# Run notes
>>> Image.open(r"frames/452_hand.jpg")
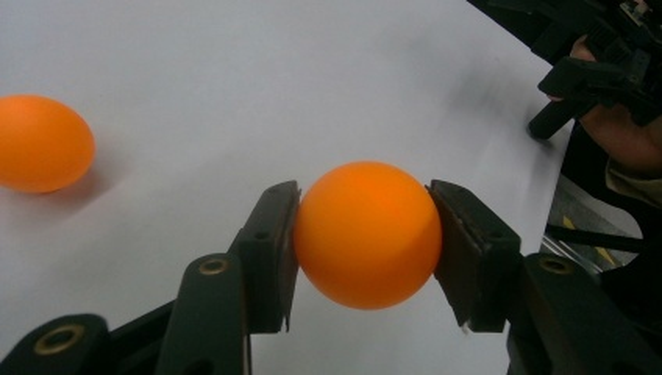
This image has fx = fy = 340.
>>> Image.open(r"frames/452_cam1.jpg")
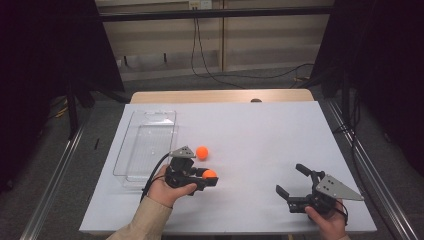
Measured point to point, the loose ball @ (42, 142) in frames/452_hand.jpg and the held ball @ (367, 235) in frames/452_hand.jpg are 137 millimeters apart.
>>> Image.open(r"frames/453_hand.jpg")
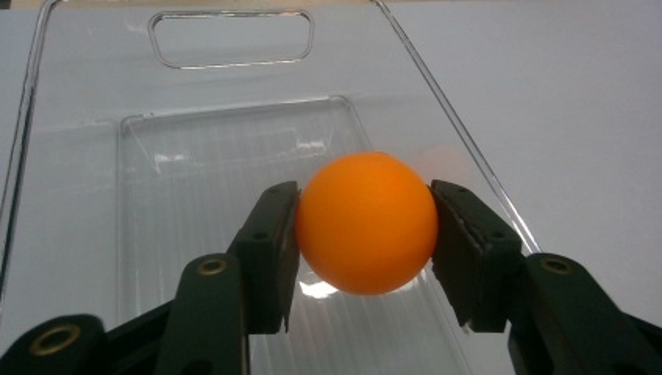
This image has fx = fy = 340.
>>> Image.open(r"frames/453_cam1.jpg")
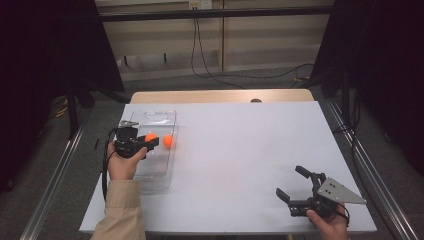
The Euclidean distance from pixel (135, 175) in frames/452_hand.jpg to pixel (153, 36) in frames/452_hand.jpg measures 109 millimeters.
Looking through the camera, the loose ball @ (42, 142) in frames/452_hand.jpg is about 131 millimeters away.
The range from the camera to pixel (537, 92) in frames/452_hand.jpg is 378 millimeters.
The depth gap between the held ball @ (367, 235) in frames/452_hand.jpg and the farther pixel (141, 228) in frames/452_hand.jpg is 89 millimeters.
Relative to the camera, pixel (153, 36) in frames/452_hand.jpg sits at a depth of 223 millimeters.
